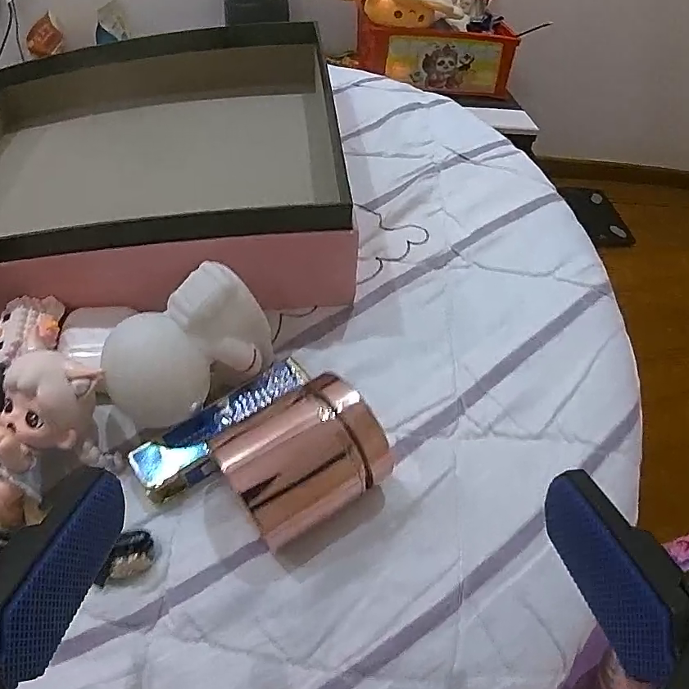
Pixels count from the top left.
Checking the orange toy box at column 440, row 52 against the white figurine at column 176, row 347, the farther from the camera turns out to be the orange toy box.
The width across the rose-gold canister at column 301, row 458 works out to 52 millimetres.
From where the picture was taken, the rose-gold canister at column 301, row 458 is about 159 millimetres away.
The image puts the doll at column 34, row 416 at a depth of 166 millimetres.
